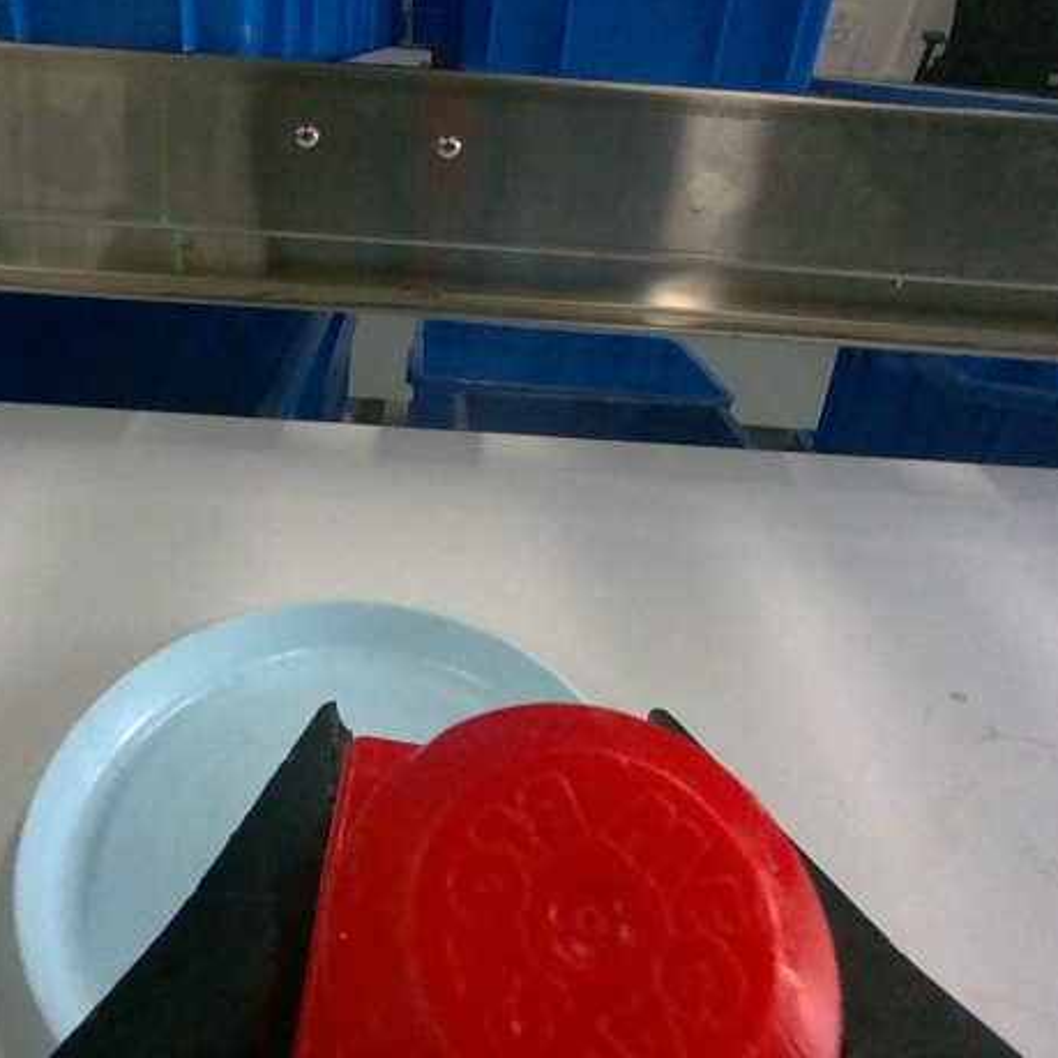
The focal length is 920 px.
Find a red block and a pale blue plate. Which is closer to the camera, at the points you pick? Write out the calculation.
Red block: pixel (577, 897), depth: about 6.2 cm
Pale blue plate: pixel (164, 759), depth: about 30.5 cm
Comparison: 6.2 < 30.5
Closer to the camera: red block
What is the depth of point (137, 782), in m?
0.298
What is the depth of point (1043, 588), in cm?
42.5
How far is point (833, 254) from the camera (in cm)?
39.6
